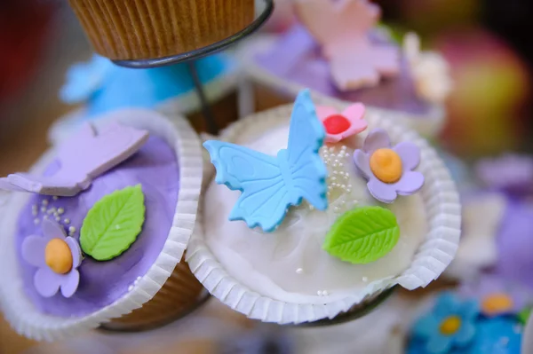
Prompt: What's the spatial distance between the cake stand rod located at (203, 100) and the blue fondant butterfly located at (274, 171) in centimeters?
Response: 5.8 centimeters

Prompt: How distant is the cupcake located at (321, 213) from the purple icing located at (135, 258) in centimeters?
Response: 4.9 centimeters

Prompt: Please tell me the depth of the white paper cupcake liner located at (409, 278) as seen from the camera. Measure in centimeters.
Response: 18.6 centimeters

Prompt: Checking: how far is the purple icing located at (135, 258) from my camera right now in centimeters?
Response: 18.9 centimeters

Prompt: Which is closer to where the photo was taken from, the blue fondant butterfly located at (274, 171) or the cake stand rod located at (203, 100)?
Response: the blue fondant butterfly

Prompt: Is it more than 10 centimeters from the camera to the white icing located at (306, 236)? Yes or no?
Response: yes

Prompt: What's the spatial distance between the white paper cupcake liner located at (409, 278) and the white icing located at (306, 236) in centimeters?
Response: 2.8 centimeters

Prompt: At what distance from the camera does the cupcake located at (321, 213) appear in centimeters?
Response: 18.6 centimeters

